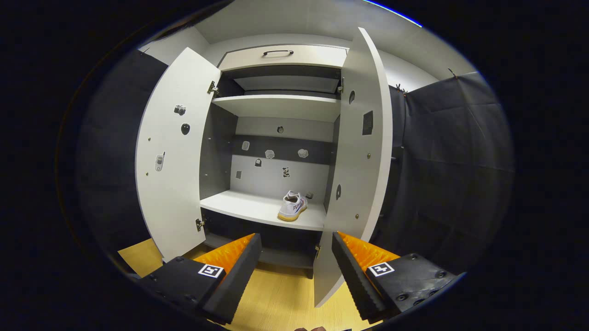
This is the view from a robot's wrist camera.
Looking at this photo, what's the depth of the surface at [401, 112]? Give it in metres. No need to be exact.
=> Looks like 0.85 m.
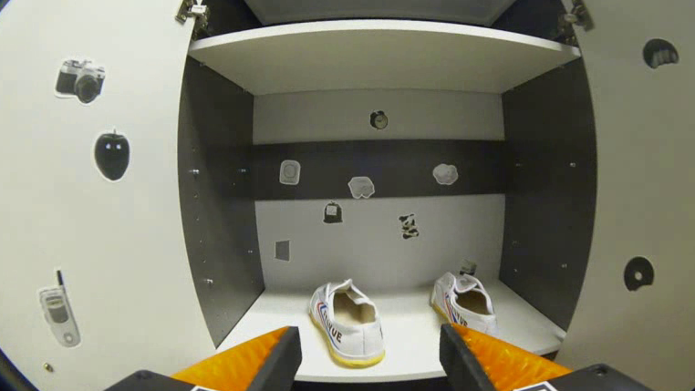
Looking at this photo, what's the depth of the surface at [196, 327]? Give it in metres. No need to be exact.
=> Looks like 0.27 m.
